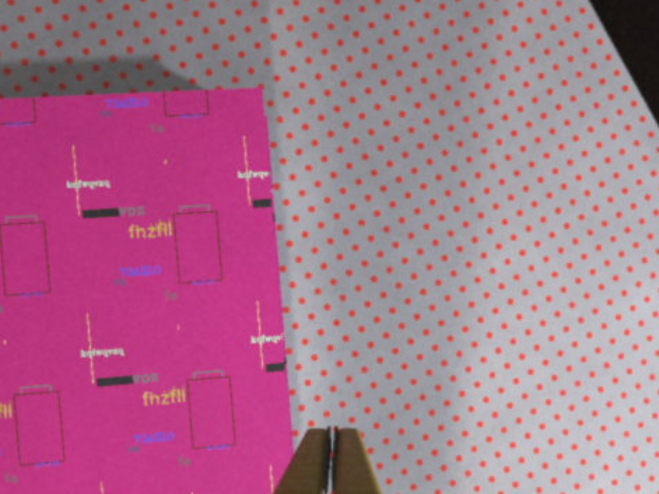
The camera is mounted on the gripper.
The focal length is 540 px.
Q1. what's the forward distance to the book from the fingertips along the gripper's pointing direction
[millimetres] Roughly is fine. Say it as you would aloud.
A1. eighty-two millimetres

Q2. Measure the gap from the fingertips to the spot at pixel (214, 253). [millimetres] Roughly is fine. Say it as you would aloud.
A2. one hundred twenty millimetres

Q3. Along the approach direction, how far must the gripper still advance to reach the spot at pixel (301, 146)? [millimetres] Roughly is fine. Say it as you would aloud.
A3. one hundred sixty-three millimetres

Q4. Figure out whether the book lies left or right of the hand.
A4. left

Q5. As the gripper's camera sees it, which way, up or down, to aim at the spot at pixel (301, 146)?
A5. up

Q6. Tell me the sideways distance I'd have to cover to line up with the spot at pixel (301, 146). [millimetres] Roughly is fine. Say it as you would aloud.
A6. left by twenty-four millimetres

